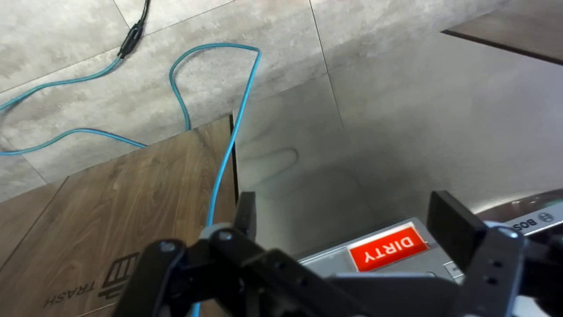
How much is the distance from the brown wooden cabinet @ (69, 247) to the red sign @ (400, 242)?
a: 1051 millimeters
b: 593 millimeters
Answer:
b
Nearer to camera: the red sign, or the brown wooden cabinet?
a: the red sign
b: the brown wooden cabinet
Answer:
a
